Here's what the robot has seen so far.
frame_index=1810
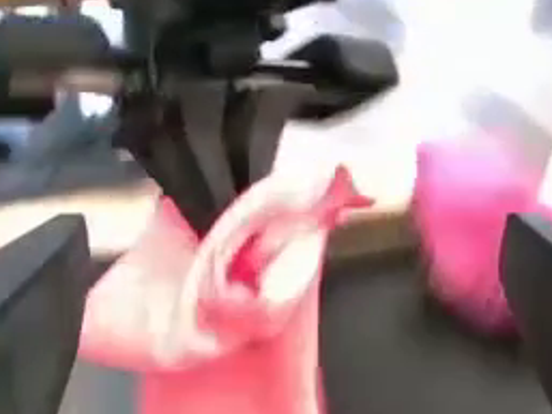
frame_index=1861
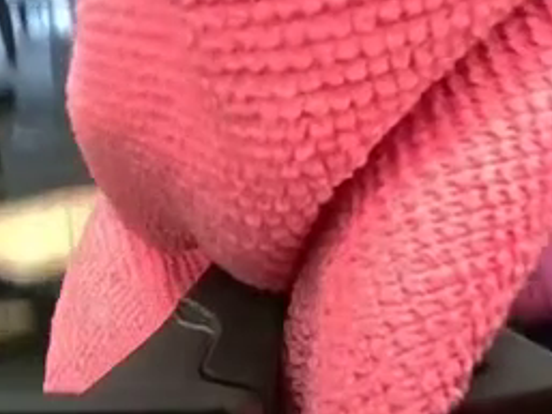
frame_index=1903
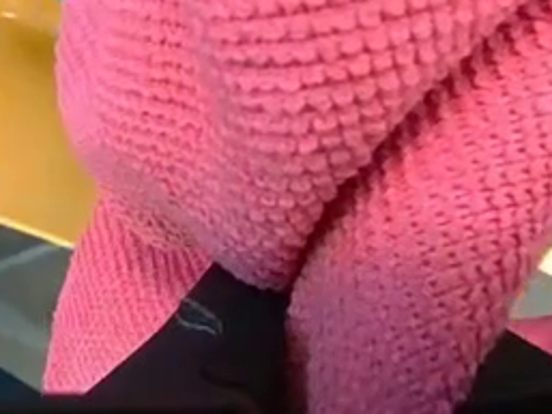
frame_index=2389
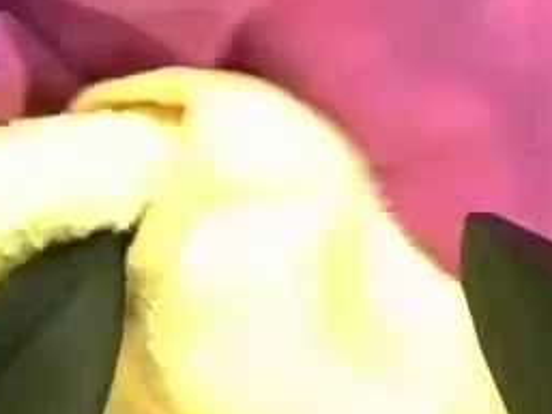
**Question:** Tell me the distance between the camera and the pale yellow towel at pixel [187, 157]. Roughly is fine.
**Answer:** Roughly 10 cm.

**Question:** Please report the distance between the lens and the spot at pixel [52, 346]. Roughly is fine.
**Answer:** Roughly 7 cm.

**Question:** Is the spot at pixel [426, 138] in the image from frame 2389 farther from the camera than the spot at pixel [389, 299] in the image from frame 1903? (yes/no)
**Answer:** Yes.

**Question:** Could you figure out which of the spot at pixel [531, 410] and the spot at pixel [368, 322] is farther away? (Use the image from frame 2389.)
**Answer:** The spot at pixel [368, 322].

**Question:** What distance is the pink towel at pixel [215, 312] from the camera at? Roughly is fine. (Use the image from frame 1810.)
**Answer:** Roughly 26 cm.

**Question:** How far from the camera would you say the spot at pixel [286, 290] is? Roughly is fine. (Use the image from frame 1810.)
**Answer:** Roughly 27 cm.

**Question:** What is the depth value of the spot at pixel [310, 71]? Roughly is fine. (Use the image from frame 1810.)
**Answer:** Roughly 32 cm.

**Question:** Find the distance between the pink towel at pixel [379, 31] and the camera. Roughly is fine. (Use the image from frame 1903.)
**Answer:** Roughly 6 cm.

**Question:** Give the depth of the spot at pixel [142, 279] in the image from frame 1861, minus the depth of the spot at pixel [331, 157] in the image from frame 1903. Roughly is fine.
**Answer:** 3 cm.

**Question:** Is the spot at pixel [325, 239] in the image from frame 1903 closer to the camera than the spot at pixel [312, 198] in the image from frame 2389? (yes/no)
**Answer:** Yes.

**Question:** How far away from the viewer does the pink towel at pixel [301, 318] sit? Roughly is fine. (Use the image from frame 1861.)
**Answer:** Roughly 7 cm.

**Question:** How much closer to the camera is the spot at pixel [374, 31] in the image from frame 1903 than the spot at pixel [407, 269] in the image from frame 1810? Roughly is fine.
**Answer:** 66 cm.

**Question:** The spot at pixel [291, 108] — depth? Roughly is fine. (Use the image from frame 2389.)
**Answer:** Roughly 11 cm.

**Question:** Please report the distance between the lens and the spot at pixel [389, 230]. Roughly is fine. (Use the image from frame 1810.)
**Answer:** Roughly 75 cm.

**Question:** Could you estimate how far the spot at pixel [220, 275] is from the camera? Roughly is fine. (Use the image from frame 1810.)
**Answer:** Roughly 26 cm.

